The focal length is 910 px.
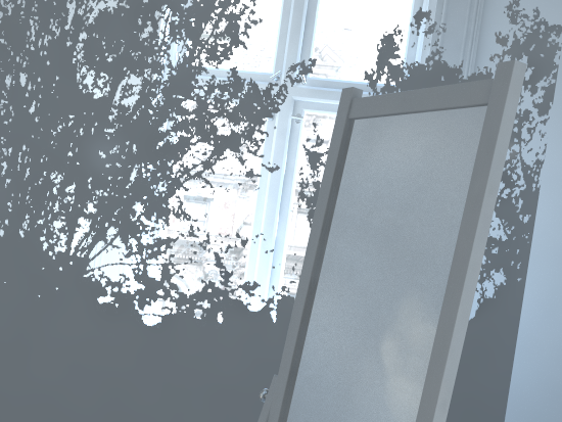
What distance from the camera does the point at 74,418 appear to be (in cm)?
318

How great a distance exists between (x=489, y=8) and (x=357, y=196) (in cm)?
210

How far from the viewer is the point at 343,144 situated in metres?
1.83

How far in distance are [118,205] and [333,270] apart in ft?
5.25

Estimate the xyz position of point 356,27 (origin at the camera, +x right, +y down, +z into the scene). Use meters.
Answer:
(0.30, -0.74, 3.79)

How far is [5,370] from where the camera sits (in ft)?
10.6

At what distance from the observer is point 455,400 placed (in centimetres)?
303

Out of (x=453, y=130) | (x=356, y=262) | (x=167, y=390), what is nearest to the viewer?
(x=453, y=130)

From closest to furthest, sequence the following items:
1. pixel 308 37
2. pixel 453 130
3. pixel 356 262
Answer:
pixel 453 130
pixel 356 262
pixel 308 37

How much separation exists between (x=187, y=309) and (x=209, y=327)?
10 cm

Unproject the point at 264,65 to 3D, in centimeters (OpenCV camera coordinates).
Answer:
(-7, -60, 382)

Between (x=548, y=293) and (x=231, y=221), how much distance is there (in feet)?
4.19

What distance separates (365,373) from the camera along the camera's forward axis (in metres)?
1.59

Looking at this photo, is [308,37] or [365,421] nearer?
[365,421]

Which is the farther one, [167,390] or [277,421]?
[167,390]

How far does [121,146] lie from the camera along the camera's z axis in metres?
3.21

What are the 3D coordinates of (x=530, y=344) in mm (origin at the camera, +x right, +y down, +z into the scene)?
(948, 513, 3527)

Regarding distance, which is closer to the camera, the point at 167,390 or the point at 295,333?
the point at 295,333

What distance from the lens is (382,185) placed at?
168 cm

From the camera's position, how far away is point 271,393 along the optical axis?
1.83m

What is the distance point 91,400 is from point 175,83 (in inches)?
45.9

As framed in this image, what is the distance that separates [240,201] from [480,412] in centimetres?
134

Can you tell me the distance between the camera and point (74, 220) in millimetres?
3214
